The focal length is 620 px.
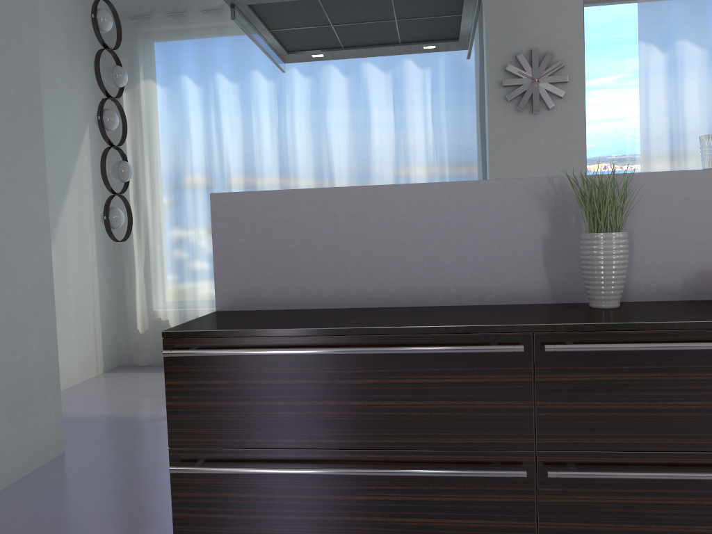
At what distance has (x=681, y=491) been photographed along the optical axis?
1710 millimetres

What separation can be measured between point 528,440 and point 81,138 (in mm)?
4655

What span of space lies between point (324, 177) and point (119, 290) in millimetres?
2144

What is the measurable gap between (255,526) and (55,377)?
1.94 m

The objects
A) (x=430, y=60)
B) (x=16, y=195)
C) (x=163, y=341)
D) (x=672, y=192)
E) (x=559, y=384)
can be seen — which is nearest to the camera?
(x=559, y=384)

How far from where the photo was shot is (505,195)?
2.18 m

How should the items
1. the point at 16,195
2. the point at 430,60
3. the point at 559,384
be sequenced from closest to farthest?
1. the point at 559,384
2. the point at 16,195
3. the point at 430,60

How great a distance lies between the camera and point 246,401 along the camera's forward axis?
1855 mm

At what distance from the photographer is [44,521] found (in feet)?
8.27

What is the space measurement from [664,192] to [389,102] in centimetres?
327

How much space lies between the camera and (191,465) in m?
1.89

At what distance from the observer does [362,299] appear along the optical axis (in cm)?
227

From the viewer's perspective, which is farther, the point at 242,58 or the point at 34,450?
the point at 242,58

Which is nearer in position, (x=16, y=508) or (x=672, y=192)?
(x=672, y=192)

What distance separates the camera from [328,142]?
17.2ft

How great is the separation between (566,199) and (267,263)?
3.61ft

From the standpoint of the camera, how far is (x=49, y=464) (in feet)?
10.4

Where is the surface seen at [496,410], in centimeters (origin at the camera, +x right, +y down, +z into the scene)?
(40, 41, 176)

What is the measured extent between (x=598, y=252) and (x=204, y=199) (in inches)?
157

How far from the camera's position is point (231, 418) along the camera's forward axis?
1.86 m

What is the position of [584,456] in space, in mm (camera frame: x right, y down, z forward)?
(644, 534, 1738)

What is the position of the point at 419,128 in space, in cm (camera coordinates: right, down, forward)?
(53, -114, 510)

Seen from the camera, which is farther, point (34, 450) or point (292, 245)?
point (34, 450)
